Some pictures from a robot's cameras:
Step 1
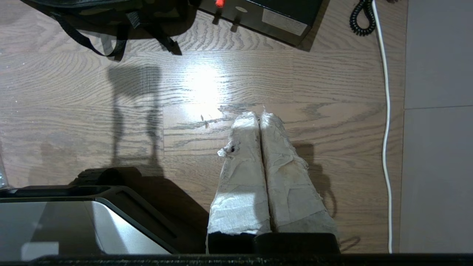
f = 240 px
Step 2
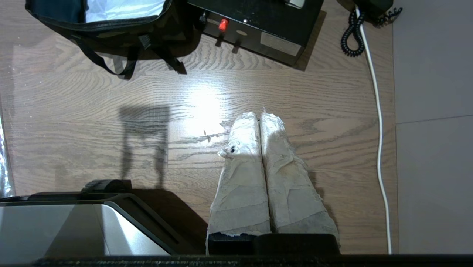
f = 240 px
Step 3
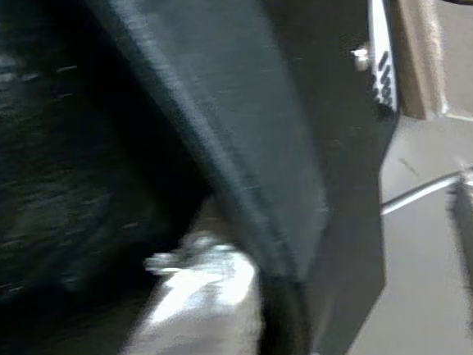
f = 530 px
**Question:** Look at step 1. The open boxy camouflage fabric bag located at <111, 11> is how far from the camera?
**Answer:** 17.8in

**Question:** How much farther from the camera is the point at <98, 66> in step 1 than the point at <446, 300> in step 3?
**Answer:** 6.4in

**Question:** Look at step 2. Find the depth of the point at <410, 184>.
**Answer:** 22.5in

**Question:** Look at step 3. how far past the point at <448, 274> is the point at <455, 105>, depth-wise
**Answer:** 3.7in

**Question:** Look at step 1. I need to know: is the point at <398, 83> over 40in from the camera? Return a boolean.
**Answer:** false

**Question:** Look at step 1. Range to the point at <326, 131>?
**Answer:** 23.5in

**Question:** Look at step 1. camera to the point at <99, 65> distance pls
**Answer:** 23.6in

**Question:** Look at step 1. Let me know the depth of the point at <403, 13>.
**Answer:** 22.5in

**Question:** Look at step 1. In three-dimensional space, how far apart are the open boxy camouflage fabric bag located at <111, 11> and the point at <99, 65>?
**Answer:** 7.5in

